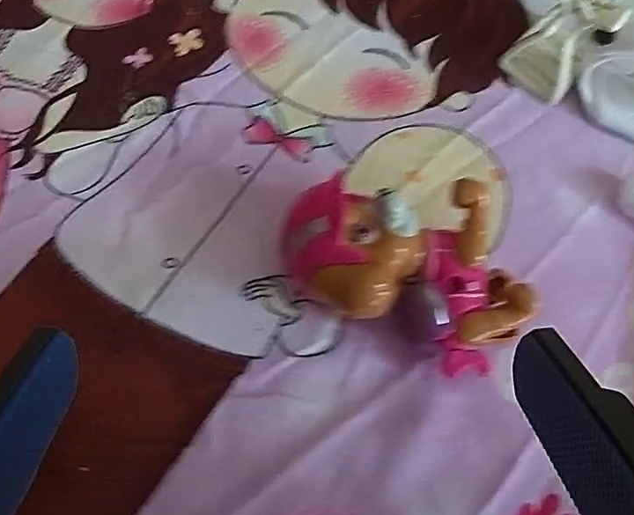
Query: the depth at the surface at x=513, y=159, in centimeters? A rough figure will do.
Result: The depth is 20 cm.
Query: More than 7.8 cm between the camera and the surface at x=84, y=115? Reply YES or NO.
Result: YES.
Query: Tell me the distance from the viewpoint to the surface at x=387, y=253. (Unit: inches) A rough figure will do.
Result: I'd say 6 in.
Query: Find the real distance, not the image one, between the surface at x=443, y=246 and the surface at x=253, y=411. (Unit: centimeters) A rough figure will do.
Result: Approximately 7 cm.
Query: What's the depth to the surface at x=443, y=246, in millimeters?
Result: Roughly 158 mm from the viewpoint.
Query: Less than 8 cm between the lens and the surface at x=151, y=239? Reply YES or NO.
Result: NO.
